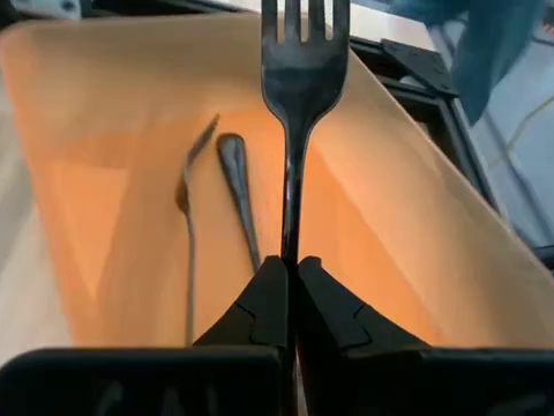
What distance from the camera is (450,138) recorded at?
0.990 feet

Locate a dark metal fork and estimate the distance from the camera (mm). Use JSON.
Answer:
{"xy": [300, 80], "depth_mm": 104}

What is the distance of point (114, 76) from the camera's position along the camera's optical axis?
24.8cm

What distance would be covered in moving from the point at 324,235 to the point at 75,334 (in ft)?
0.482

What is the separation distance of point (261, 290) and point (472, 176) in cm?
24.8

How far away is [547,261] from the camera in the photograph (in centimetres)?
23.6

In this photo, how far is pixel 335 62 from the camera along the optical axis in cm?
10.4

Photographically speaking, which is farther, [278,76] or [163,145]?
[163,145]

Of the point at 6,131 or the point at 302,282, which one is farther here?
the point at 6,131

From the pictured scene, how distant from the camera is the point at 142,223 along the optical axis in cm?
20.2

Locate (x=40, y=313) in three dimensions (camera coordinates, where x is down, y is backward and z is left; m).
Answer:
(0.048, -0.161, 0.108)

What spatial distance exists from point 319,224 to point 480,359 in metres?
0.203

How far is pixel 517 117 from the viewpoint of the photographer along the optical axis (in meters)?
2.169

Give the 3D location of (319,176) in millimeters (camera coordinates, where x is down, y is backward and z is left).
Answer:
(-22, -263, -29)

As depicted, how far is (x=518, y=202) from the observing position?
1.735m

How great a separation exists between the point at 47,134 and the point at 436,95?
300mm

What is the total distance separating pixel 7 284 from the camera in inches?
6.44

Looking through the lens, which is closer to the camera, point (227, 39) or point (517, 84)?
point (227, 39)
